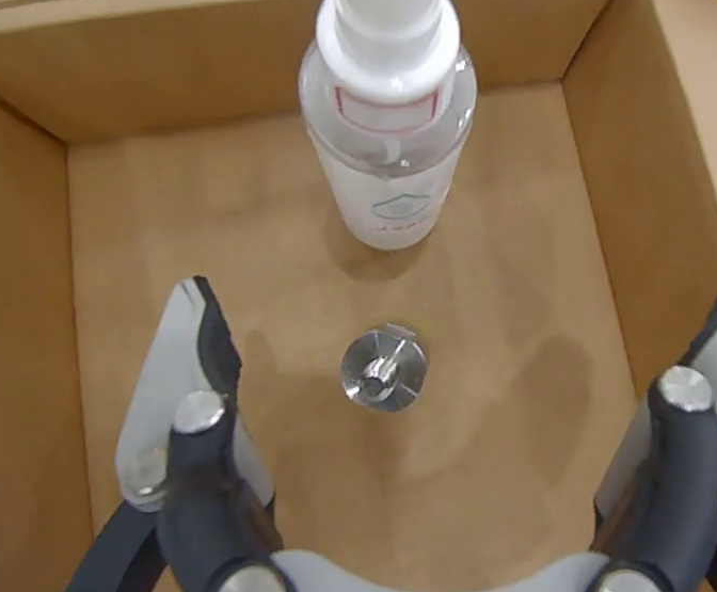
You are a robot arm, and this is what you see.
Which sits further from the lens, the spot at pixel column 524, row 358 or the spot at pixel column 352, row 109? The spot at pixel column 524, row 358
Any idea how far the spot at pixel column 82, row 335 is from the spot at pixel column 51, row 367? 1.9 centimeters
Can you tell how far the spot at pixel column 51, row 367 is from the camera? 19.2 centimeters
How far away does the spot at pixel column 586, row 54 sit from the point where this was shot? 18.2 centimeters
Estimate the camera's range to the spot at pixel column 82, row 335. 20.8 centimeters
